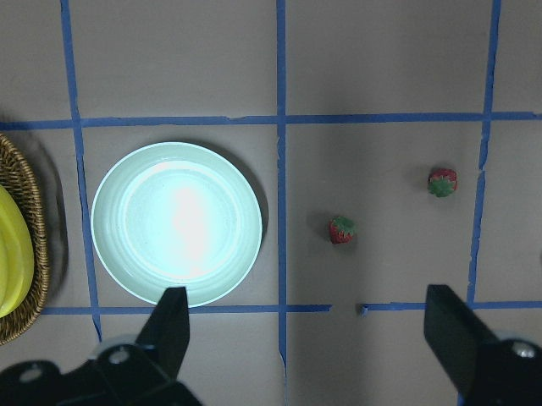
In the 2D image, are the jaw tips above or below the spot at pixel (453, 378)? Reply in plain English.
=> In the 2D image, the jaw tips are above the spot at pixel (453, 378).
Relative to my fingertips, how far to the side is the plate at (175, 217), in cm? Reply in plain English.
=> Seen from the wrist camera, the plate at (175, 217) is offset from the fingertips by 14.0 centimeters to the left.
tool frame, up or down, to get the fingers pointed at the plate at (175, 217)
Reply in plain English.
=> To aim directly at the plate at (175, 217), the end effector must shift, in its own frame, down.
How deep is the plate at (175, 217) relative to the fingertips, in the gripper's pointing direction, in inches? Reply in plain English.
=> The along-axis distance from the fingertips to the plate at (175, 217) works out to 12.1 inches.
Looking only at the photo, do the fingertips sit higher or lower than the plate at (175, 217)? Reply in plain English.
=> The fingertips are lower in the photo.
